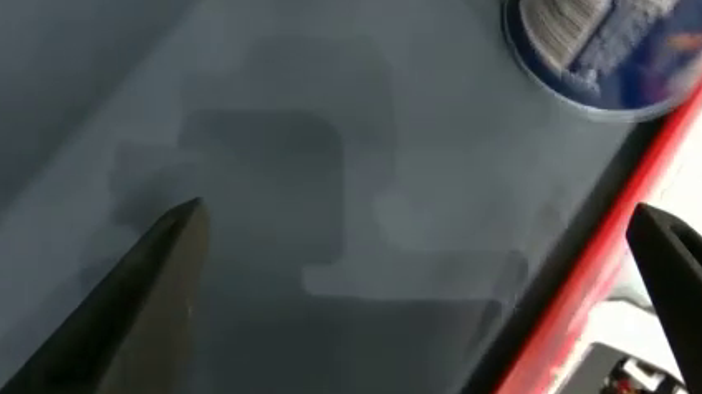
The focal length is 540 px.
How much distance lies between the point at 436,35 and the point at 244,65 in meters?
0.062

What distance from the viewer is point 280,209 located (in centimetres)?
16.1

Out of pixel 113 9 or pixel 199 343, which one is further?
pixel 113 9

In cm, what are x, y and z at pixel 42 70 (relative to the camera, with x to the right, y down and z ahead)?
(-9.6, -3.9, 17.8)

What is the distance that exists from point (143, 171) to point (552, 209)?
12.2 centimetres

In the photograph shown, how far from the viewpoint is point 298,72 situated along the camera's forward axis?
0.175m

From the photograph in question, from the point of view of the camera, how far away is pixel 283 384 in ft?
0.480

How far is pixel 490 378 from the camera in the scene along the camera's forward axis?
5.89 inches

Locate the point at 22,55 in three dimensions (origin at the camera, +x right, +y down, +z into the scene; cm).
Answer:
(-10.3, -4.4, 18.0)

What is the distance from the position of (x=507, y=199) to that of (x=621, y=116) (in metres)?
0.045

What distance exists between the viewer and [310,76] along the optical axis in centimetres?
17.4

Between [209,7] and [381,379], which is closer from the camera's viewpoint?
[381,379]

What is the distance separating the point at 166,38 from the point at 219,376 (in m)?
0.107

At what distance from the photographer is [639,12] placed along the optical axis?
0.405ft

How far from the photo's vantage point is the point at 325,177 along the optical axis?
164 mm

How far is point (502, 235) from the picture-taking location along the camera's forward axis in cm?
15.6

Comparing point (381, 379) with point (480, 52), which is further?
point (480, 52)

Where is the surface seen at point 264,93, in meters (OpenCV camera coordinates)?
(-0.027, -0.032, 0.173)

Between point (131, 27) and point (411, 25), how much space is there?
8.9 centimetres

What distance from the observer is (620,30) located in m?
0.131

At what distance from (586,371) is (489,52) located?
80.7 centimetres
